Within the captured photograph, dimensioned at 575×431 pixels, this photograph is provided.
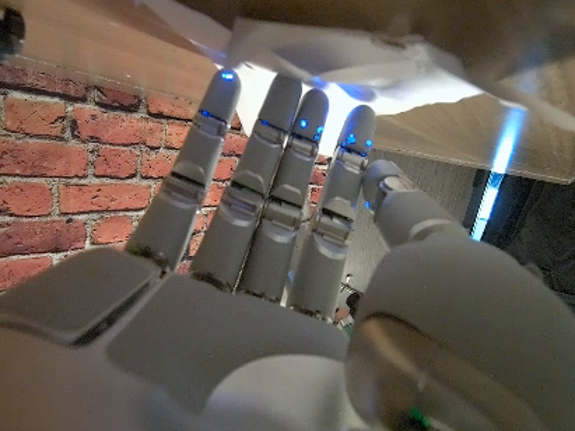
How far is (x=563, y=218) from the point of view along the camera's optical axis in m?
1.07

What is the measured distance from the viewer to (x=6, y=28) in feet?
0.41

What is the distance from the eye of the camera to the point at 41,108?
56.3 centimetres

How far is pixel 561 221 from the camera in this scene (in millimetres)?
1072

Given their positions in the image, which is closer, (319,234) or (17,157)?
(319,234)

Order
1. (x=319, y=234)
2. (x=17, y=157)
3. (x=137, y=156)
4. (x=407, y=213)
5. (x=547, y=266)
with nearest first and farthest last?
(x=407, y=213)
(x=319, y=234)
(x=17, y=157)
(x=137, y=156)
(x=547, y=266)

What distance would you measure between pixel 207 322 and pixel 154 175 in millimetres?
757

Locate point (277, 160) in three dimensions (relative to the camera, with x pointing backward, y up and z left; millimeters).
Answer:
(-125, 20, 4)

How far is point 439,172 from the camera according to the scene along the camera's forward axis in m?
2.07

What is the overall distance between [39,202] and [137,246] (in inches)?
26.02

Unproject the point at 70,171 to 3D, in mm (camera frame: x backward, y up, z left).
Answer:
(-620, 81, 434)

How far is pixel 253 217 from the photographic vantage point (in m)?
0.11

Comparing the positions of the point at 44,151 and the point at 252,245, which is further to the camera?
the point at 44,151

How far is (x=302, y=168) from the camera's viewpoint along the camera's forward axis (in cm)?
12.6

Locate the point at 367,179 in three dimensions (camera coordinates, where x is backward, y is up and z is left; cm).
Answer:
(-12.7, 1.3, -3.2)

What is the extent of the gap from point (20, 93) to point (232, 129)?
0.47m

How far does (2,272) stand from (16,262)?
2.6 cm

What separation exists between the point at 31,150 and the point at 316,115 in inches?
25.61

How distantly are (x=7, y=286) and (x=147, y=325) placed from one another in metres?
0.74

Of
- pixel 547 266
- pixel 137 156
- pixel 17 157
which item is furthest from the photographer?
pixel 547 266

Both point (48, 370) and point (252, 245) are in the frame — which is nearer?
point (48, 370)

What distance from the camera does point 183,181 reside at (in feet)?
0.37

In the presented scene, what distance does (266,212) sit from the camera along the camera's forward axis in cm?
11.9
